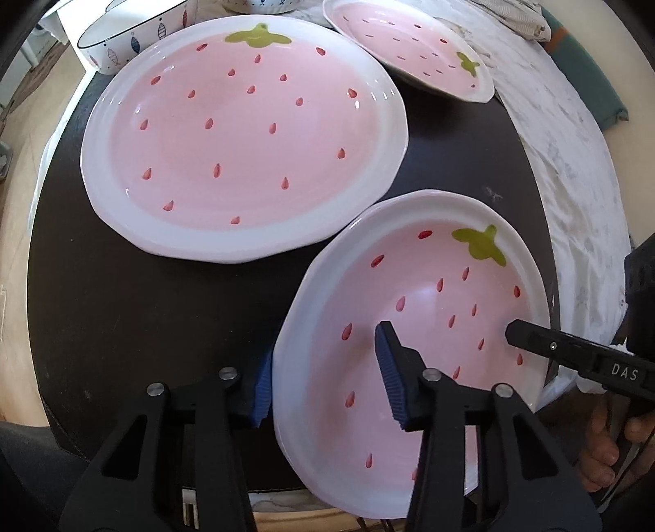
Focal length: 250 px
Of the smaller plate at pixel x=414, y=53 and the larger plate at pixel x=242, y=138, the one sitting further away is the smaller plate.
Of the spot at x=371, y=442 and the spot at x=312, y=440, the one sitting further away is the spot at x=371, y=442.
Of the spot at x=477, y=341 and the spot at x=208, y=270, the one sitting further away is the spot at x=477, y=341.
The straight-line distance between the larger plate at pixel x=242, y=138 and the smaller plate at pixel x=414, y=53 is twenty-two centimetres.
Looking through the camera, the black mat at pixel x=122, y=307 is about ten centimetres away.
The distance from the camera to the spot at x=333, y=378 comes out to eleven centimetres.
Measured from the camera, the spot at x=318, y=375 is eleven centimetres away.
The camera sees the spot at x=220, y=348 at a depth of eleven centimetres.
